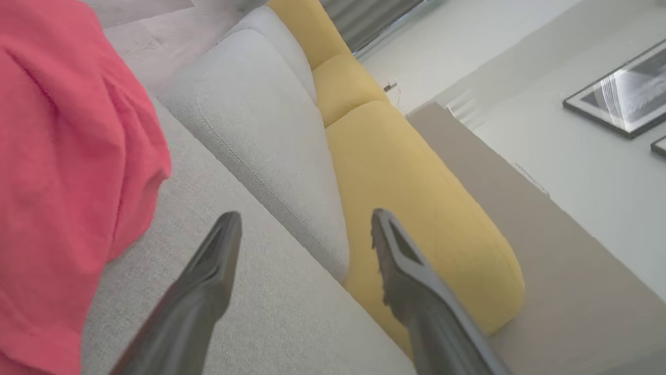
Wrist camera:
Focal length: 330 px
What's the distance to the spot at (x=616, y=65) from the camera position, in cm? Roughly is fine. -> about 170 cm
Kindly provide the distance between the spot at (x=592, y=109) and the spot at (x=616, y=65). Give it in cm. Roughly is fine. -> about 37 cm
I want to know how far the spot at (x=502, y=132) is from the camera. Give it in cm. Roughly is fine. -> about 185 cm
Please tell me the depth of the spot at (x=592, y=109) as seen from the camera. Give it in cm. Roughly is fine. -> about 156 cm
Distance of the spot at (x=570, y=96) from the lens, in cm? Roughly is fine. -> about 171 cm
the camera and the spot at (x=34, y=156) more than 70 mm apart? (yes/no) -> yes
